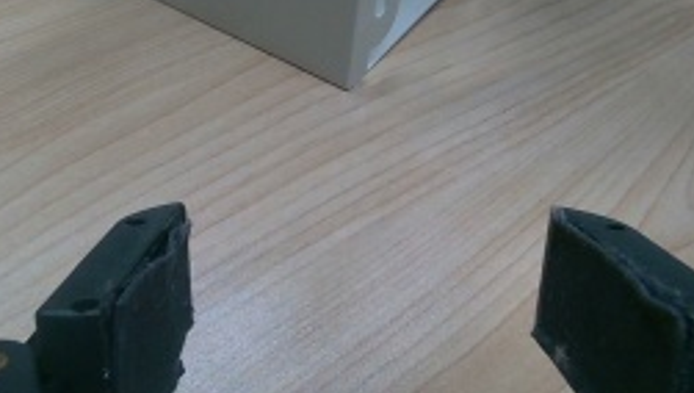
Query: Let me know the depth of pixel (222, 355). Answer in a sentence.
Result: Looking through the camera, pixel (222, 355) is about 13.2 cm away.
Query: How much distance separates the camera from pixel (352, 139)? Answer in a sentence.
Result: The range from the camera to pixel (352, 139) is 18.2 cm.
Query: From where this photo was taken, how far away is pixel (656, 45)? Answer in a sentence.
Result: Pixel (656, 45) has a depth from the camera of 23.3 cm.
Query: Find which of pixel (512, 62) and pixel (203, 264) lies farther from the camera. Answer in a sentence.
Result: Of pixel (512, 62) and pixel (203, 264), the one with the larger depth is pixel (512, 62).
